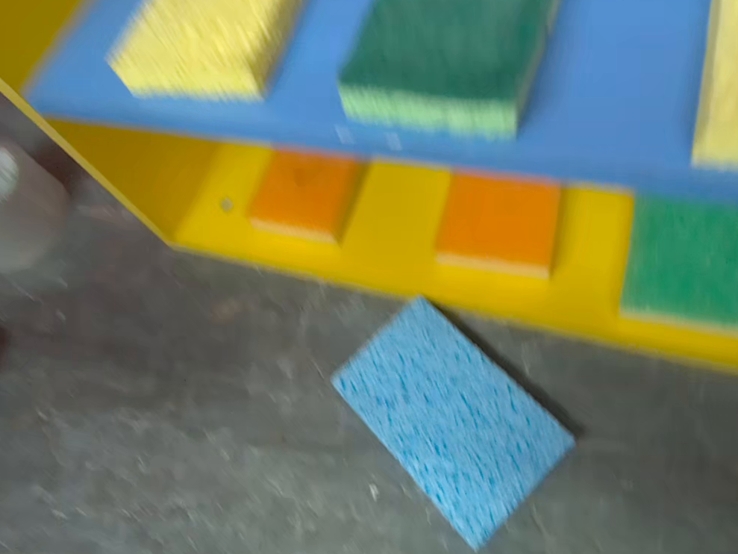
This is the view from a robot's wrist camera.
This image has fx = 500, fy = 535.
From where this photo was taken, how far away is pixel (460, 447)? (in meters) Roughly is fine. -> 0.27 meters, roughly.
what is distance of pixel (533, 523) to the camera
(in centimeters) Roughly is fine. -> Somewhere near 25 centimeters.
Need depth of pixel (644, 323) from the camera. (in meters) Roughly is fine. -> That's 0.27 meters.
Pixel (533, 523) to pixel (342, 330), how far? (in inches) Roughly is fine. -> 6 inches
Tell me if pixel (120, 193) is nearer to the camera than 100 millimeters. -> nope
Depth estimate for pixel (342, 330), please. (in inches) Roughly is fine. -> Maybe 13 inches.
